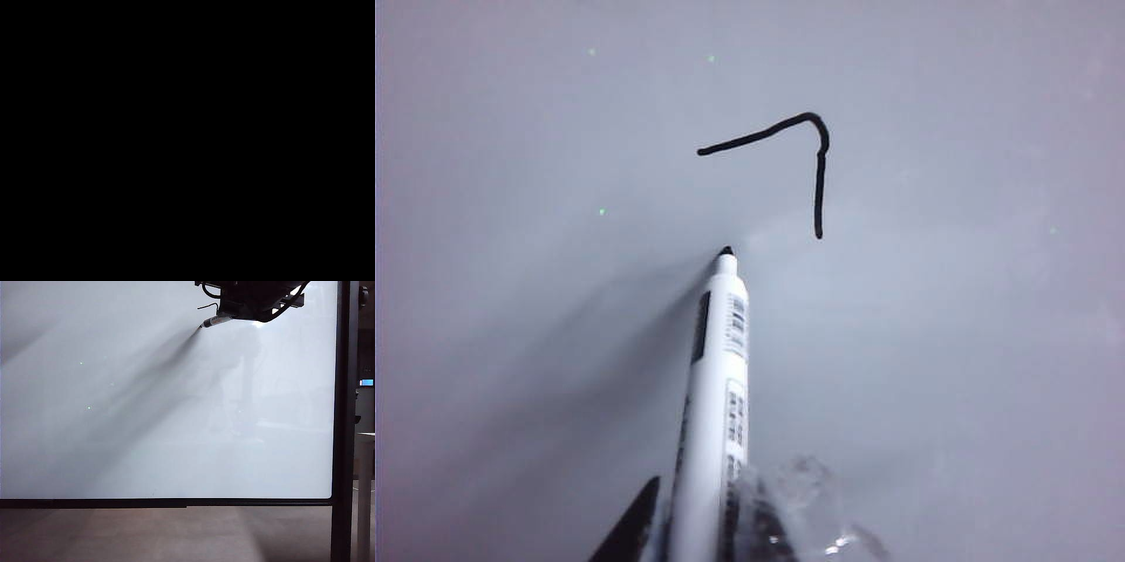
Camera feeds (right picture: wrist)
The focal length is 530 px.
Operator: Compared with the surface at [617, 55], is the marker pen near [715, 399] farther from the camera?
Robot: No.
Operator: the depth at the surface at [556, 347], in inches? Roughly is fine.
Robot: 8 inches.
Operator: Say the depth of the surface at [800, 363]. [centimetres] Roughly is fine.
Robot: 19 centimetres.
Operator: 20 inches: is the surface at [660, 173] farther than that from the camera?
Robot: No.
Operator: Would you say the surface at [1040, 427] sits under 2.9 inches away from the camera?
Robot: No.
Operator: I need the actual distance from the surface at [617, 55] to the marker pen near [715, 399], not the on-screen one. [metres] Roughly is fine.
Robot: 0.11 metres.
